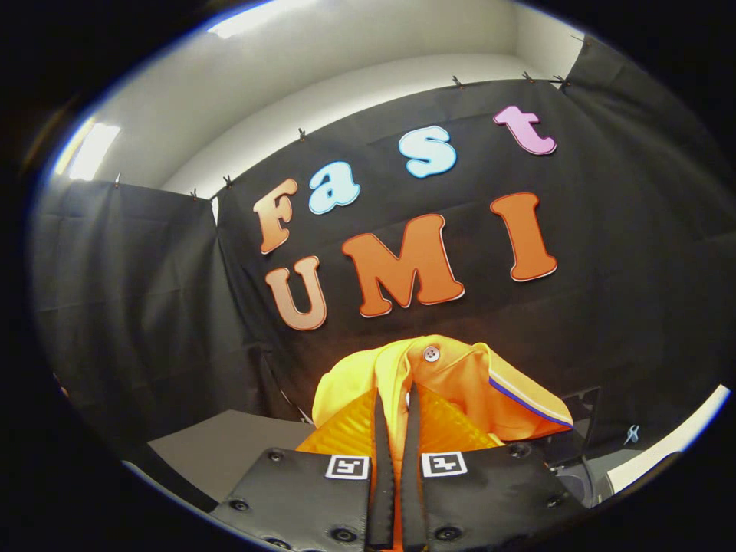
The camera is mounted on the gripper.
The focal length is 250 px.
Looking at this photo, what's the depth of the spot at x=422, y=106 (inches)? 29.8 inches
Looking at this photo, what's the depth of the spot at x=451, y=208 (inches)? 29.1 inches
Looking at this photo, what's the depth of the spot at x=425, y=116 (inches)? 29.7 inches
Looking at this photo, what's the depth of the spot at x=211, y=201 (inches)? 44.4 inches
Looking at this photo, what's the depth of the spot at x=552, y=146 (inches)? 22.2 inches
